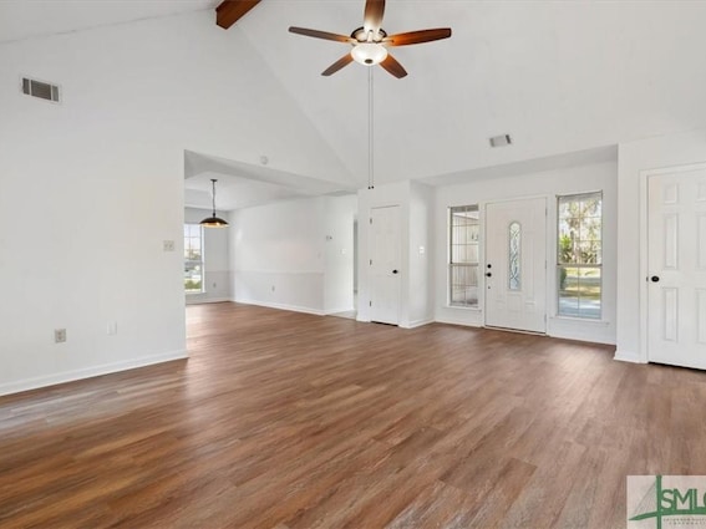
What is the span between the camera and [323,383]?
141 inches

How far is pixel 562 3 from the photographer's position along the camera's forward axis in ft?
11.2

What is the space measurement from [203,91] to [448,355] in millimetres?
4615

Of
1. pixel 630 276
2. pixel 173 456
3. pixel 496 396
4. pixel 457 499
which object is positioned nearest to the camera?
pixel 457 499

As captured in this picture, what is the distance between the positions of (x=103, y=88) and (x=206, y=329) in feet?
13.3

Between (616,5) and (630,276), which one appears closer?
(616,5)

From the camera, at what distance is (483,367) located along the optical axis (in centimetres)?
406

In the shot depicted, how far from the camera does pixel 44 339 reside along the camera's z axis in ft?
11.9

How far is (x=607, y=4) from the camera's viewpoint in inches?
130

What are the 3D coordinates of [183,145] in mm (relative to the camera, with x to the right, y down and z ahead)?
(-2115, -1492, 4555)

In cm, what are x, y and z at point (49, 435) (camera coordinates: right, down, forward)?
(-218, 123, 263)

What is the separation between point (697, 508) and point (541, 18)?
407cm

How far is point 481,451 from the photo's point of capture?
2.31m

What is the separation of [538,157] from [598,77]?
1.19 m

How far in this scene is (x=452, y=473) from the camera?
6.81 feet

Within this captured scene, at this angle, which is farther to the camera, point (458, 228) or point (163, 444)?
point (458, 228)

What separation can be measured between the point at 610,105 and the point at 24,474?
5.99 m

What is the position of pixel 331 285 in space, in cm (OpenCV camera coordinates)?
(-49, 50, 849)

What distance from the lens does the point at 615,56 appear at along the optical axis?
143 inches

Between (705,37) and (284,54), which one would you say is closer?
(705,37)

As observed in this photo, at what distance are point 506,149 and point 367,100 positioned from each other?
2.09 m

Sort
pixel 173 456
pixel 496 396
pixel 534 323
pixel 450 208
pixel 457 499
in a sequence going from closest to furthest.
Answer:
pixel 457 499 → pixel 173 456 → pixel 496 396 → pixel 534 323 → pixel 450 208

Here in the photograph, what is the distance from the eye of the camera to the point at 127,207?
416cm
